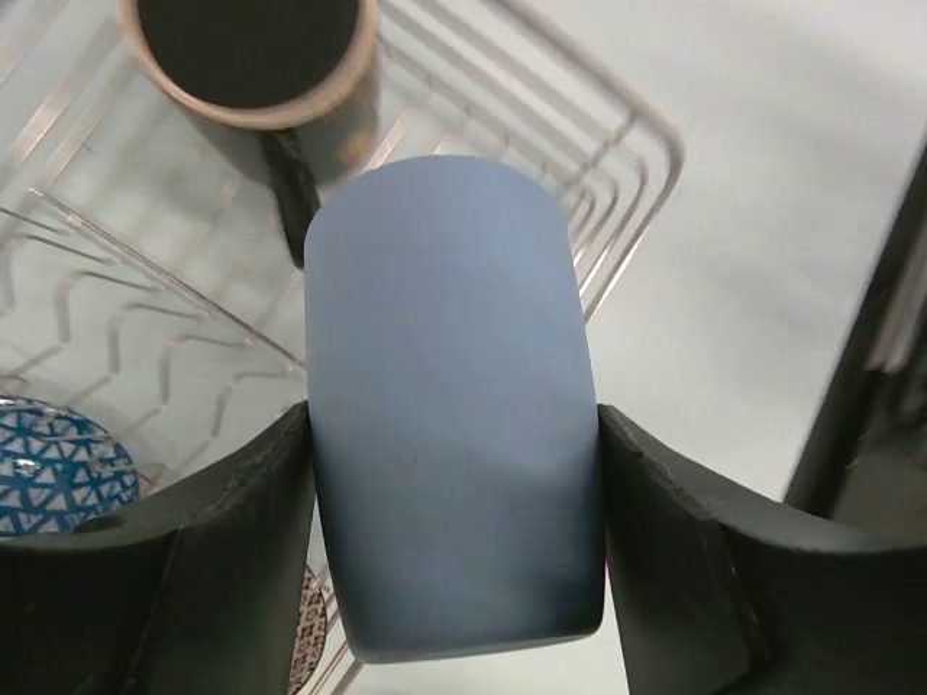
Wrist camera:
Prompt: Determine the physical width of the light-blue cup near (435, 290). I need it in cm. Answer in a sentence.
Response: The estimated width of the light-blue cup near (435, 290) is 6.4 cm.

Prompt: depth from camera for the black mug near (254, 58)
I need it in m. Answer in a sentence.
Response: The z-distance from the camera to the black mug near (254, 58) is 0.232 m.

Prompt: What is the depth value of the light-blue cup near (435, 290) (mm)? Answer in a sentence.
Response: The light-blue cup near (435, 290) is at a depth of 122 mm.

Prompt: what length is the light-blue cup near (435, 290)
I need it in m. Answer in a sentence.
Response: The object referred to as the light-blue cup near (435, 290) is roughly 0.109 m long.

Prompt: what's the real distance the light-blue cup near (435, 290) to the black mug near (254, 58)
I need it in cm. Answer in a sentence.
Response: The distance of the light-blue cup near (435, 290) from the black mug near (254, 58) is about 17.5 cm.

